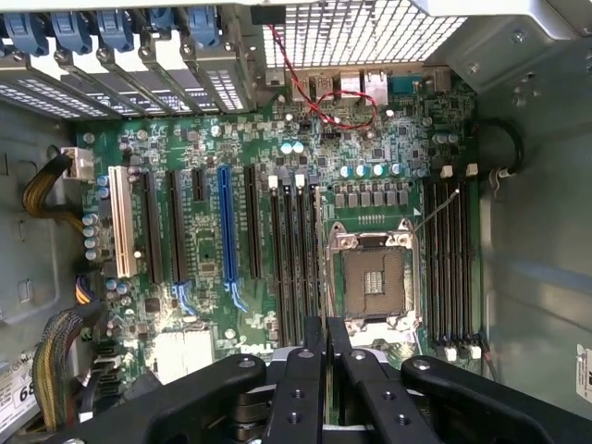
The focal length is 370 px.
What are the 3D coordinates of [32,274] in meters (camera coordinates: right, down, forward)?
(-0.179, 0.033, 0.245)

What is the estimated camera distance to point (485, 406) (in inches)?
3.27

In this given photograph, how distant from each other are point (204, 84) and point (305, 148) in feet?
0.34

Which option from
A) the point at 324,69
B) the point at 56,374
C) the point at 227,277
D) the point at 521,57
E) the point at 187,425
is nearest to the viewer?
the point at 187,425

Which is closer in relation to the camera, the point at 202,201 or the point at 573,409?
the point at 573,409

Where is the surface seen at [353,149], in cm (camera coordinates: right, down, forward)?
(4.8, -6.3, 29.7)

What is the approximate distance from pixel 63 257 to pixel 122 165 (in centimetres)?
8.4

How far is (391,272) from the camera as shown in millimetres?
303

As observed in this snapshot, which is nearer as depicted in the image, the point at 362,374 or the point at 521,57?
the point at 362,374

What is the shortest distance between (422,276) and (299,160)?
0.14m

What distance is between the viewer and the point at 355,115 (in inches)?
11.59

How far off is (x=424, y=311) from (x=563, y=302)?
0.11 metres

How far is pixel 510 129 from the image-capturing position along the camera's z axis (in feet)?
0.83

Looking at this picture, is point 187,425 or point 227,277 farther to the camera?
point 227,277

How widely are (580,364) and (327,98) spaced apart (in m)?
0.24

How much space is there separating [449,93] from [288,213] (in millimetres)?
165

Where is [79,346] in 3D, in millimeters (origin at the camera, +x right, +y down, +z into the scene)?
(-173, 96, 288)

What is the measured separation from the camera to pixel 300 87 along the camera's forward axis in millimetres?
275

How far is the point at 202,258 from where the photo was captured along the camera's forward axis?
29.9 centimetres

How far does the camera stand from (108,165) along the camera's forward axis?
0.29m

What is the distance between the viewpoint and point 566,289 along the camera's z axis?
0.700 ft

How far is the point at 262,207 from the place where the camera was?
0.976 ft

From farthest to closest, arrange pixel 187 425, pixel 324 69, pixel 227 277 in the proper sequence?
pixel 227 277 > pixel 324 69 > pixel 187 425
